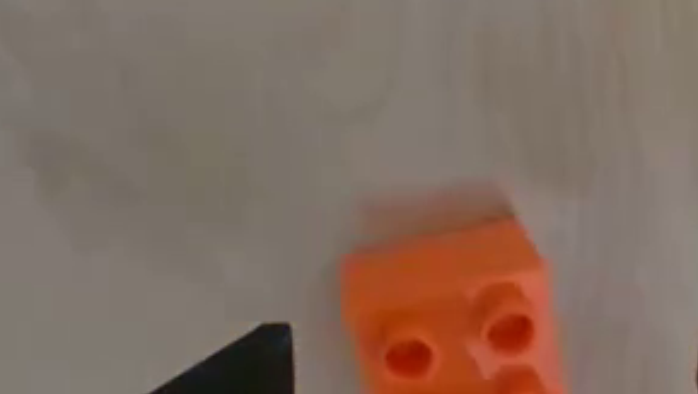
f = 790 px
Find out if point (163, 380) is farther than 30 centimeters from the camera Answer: Nope
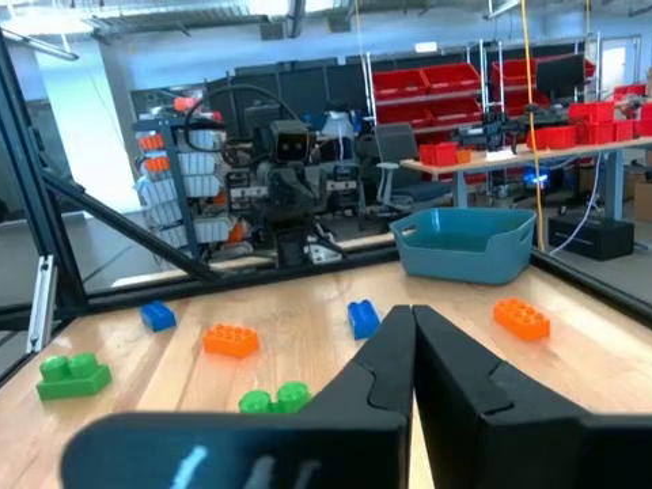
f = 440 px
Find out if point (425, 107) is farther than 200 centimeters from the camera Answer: Yep
